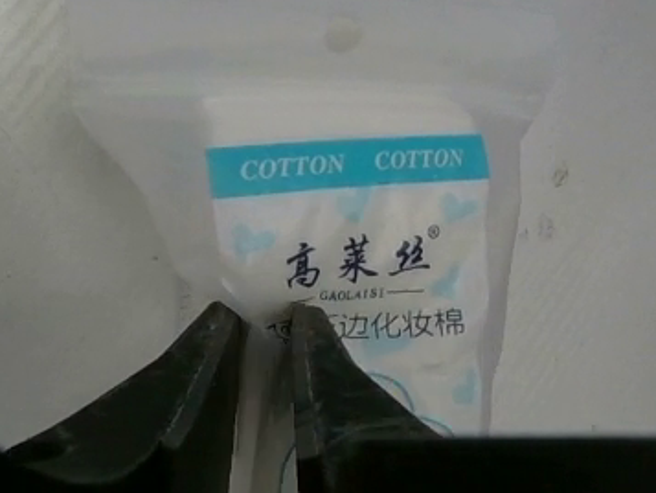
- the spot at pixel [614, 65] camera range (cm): 21
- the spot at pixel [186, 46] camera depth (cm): 15
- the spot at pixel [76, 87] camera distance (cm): 14
